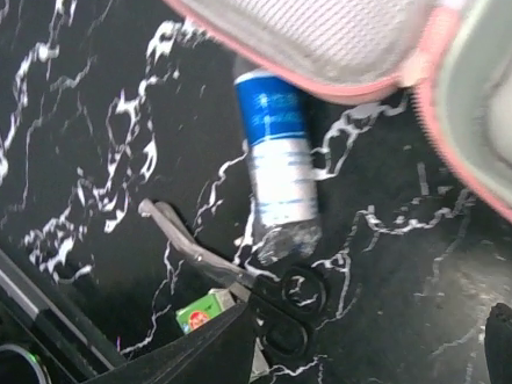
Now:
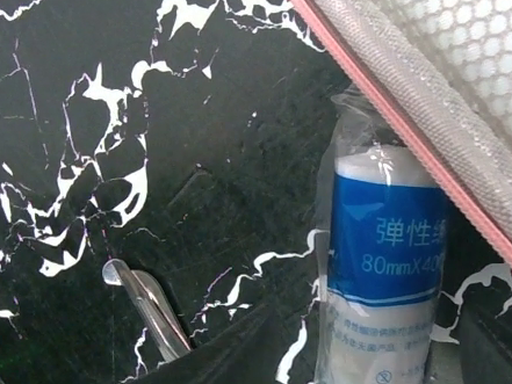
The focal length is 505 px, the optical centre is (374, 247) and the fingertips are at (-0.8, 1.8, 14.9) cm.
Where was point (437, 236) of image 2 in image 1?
[290, 101]
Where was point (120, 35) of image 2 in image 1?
[130, 70]
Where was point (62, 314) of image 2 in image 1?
[120, 254]
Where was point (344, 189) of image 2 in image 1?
[241, 89]
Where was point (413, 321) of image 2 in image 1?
[292, 149]
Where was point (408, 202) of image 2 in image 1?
[268, 86]
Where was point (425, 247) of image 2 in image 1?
[284, 107]
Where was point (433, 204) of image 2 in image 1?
[281, 85]
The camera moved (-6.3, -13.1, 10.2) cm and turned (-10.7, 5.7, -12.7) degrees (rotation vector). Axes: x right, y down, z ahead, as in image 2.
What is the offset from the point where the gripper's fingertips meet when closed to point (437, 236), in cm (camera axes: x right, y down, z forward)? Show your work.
In image 1: (290, 101)
Lens distortion: small
Corrected for the turn = (290, 101) rotated by (10.7, -5.7, 12.7) degrees = (278, -35)
Disparity in y = -35 - 236 = -271 px
Pixels from centre = -35 - 247 = -282 px
Depth = (focal length * move down - pixels from centre * move ahead) / disparity = (505 * (-13.1) - (-282) * 10.2) / (-271) = (-6615.5 - (-2876.4)) / (-271) = -3739.1 / (-271) = 13.8 cm
Right of the camera = (x - centre x) * depth / focal length = (437 - 374) * 13.8 / 505 = 1.7 cm
Down from the camera = (y - centre y) * depth / focal length = (236 - 247) * 13.8 / 505 = -0.3 cm
Offset = (right, down, depth) - fingertips = (1.7, -0.3, 13.8) - (-0.8, 1.8, 14.9) = (2.5, -2.1, -1.1) cm
Would the fingertips close on that exact spot? no
